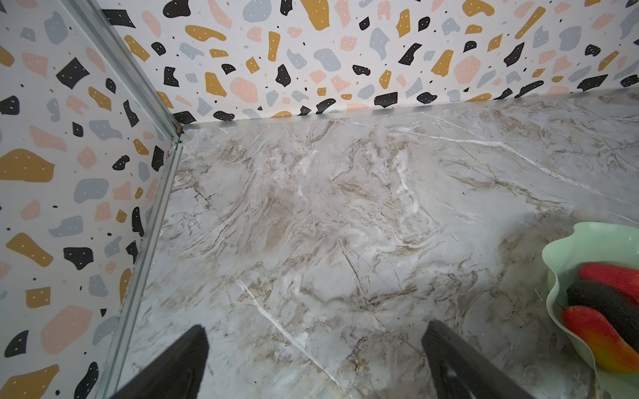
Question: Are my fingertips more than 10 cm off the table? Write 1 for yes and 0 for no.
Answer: 1

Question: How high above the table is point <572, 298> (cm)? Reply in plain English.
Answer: Measured up from the table, point <572, 298> is at 2.1 cm.

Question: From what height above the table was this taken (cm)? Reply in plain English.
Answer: The lens's height over the table is 36.7 cm.

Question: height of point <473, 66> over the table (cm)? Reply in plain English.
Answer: Relative to the table, the height of point <473, 66> is 6.4 cm.

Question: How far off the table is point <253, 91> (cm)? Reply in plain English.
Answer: Relative to the table, the height of point <253, 91> is 5.1 cm.

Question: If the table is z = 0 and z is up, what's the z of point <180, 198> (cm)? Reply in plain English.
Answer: Measured up from the table, point <180, 198> is at 0.0 cm.

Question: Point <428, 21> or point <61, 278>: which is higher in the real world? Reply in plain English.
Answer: Of point <428, 21> and point <61, 278>, point <428, 21> is higher.

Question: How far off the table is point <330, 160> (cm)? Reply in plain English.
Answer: Point <330, 160> is 0.0 cm above the table.

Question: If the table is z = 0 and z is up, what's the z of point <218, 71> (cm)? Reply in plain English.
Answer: Measured up from the table, point <218, 71> is at 9.9 cm.

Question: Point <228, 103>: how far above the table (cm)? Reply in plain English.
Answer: Relative to the table, the height of point <228, 103> is 2.8 cm.

